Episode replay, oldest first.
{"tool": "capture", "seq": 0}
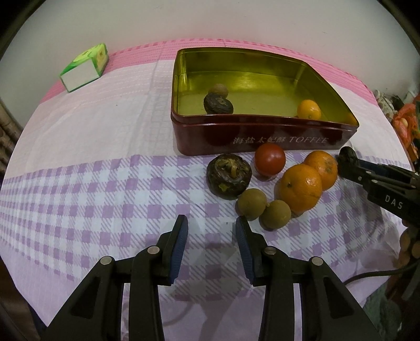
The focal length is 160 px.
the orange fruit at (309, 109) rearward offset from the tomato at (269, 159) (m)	0.032
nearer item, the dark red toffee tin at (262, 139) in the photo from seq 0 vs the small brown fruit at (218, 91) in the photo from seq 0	dark red toffee tin
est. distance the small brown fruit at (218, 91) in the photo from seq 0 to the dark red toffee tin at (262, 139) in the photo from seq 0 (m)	0.088
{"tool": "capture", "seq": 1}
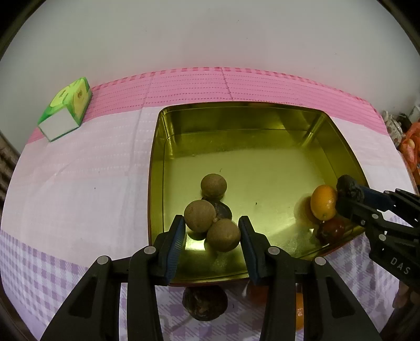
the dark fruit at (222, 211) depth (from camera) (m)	0.141
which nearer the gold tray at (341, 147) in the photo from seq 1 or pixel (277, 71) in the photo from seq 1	gold tray at (341, 147) in the photo from seq 1
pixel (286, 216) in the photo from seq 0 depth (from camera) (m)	0.116
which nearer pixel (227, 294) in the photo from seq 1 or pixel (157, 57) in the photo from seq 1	pixel (227, 294) in the photo from seq 1
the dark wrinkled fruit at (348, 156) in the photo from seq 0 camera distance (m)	0.144
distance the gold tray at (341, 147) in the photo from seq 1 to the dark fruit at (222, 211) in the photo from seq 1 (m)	0.186
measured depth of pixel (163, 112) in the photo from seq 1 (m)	0.166
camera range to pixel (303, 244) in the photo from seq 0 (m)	0.125
